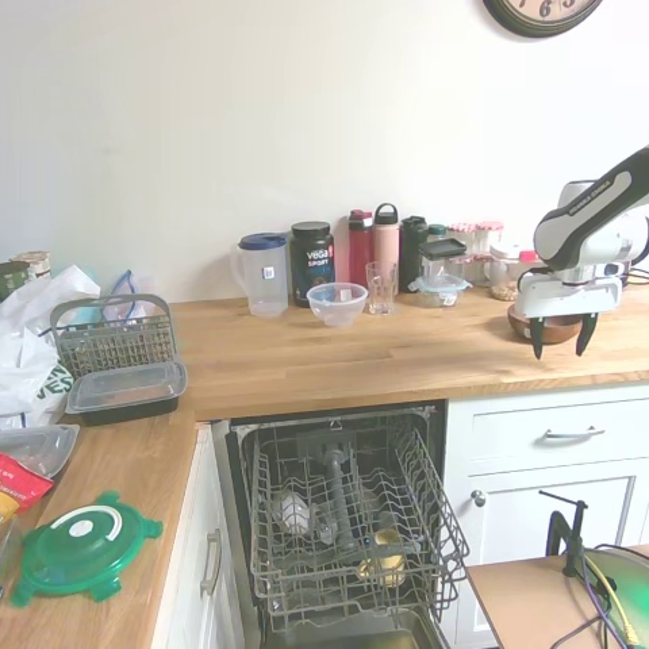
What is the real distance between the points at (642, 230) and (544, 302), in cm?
21.4
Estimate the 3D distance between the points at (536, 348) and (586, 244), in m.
0.300
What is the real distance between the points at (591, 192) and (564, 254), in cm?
10.6
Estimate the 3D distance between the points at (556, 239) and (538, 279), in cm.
16.7
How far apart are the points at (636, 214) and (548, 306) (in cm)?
22.6
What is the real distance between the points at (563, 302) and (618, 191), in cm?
31.7
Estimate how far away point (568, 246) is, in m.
0.839
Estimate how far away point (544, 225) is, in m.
0.878
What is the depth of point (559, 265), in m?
0.871
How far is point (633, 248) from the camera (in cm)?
86.2
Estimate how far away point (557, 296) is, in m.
1.015
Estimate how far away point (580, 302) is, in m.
1.023
